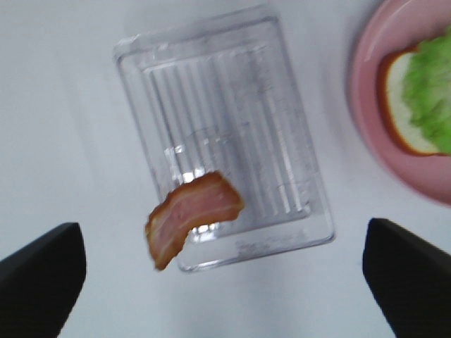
in my own camera frame should I move up or down so I'm pointing straight at the lettuce

up

Tell me the sideways offset of the lettuce relative to the end effector. In millimeters, please.

right: 171

Where is the orange-brown crust at (212, 179) left-right relative to the gripper fingers, and how far (millimeters)?

left: 8

